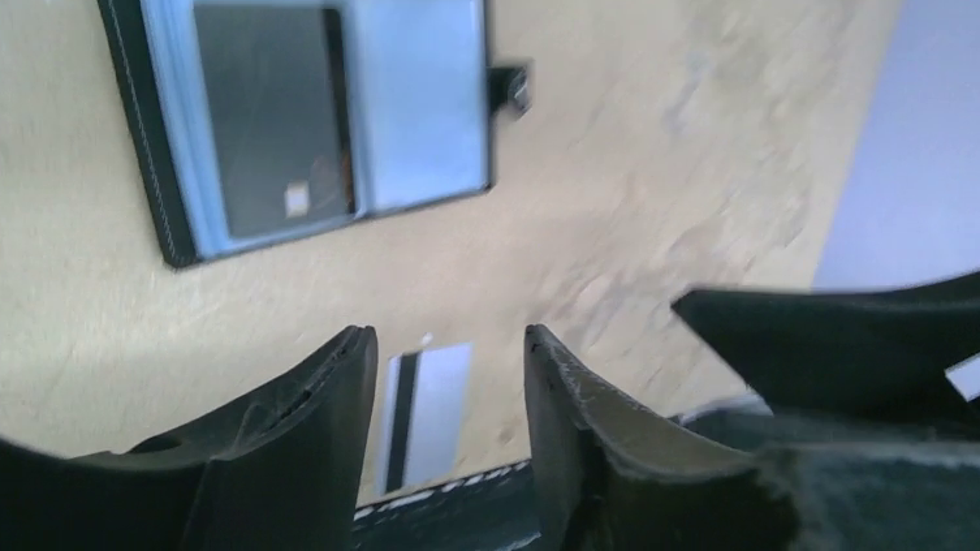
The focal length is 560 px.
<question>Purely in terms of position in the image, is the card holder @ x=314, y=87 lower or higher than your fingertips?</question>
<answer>Higher</answer>
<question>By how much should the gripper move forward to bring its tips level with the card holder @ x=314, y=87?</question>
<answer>109 millimeters</answer>
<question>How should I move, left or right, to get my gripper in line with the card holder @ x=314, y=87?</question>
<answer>Left</answer>
